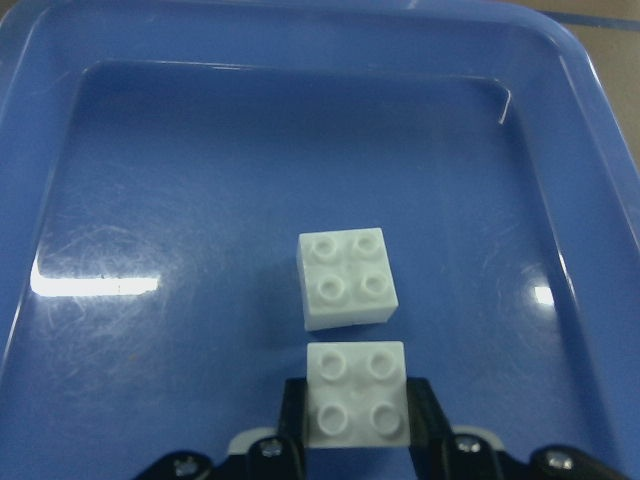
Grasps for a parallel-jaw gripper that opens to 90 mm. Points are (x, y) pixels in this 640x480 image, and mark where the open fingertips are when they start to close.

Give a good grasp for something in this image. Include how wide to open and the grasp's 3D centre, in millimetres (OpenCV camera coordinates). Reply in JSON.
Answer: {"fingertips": [[271, 291], [408, 278]], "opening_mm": 54, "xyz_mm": [6, 19, 180]}

